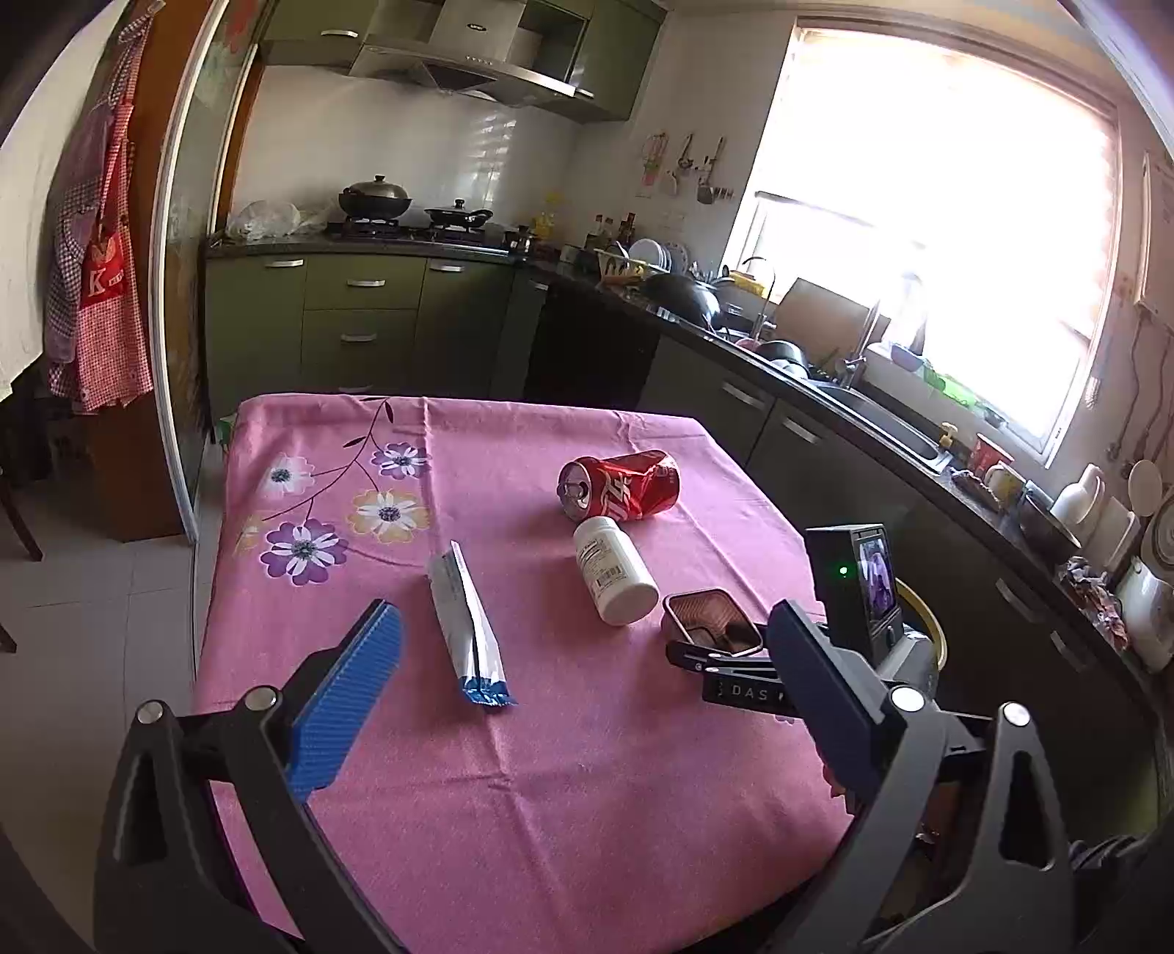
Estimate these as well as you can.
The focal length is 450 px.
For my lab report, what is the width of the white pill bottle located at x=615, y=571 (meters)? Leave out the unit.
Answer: 0.044
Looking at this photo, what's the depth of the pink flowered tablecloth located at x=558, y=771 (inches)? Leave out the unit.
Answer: 8.4
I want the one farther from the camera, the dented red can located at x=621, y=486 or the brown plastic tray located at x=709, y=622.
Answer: dented red can
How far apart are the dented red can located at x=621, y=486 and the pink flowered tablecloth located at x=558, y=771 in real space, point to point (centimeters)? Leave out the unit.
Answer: 24.3
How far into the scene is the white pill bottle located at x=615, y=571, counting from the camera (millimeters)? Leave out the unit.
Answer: 312
